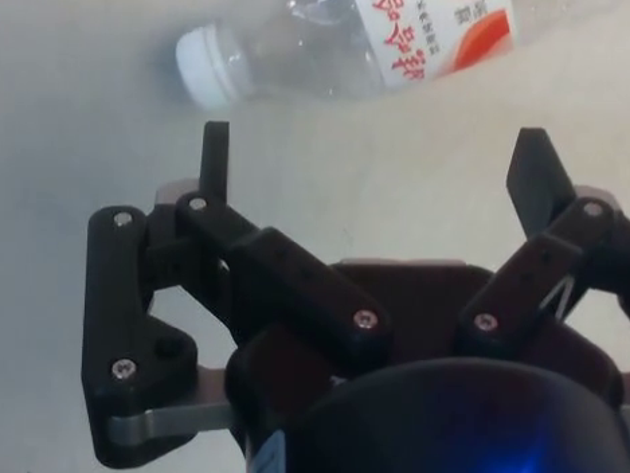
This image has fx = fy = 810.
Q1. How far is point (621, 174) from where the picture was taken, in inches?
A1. approx. 15.9 inches

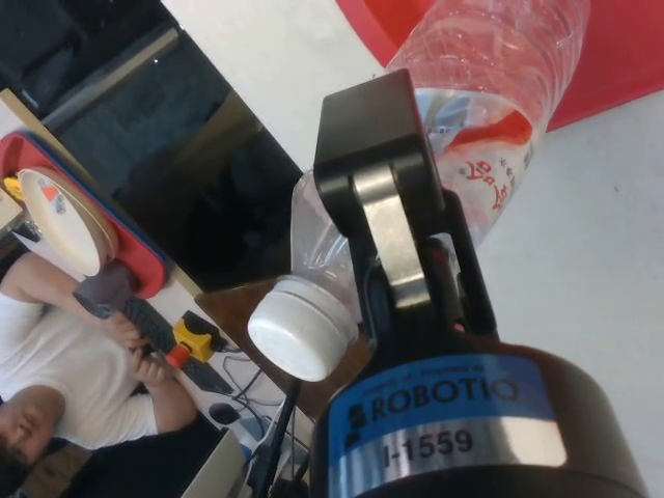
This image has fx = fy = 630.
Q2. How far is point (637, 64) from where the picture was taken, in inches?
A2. approx. 15.3 inches

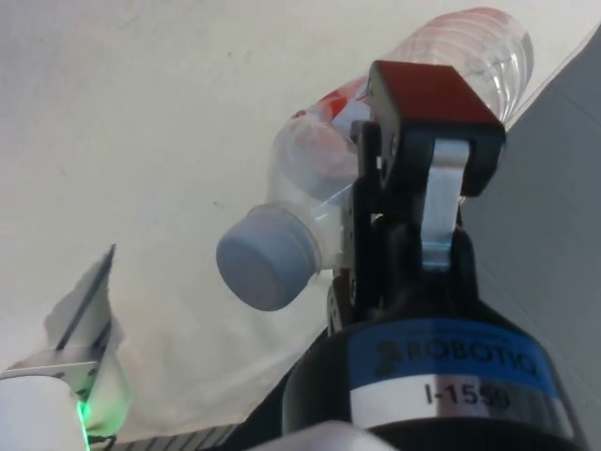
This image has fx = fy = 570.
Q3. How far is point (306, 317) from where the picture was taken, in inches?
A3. approx. 33.0 inches

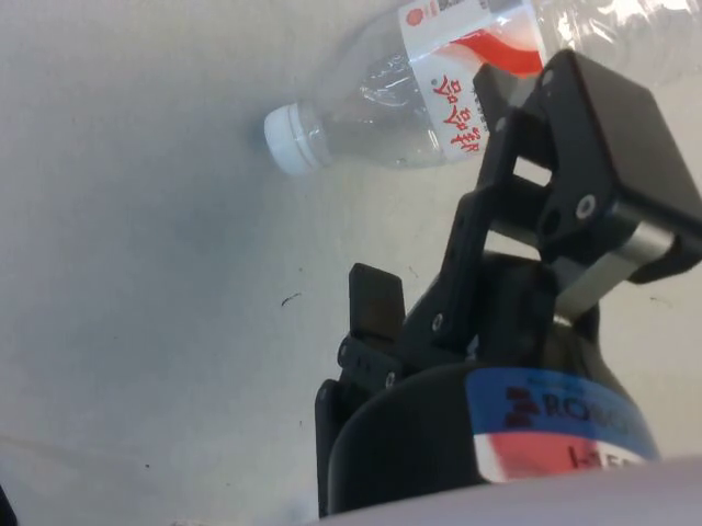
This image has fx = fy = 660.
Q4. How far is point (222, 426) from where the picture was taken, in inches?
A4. approx. 19.4 inches

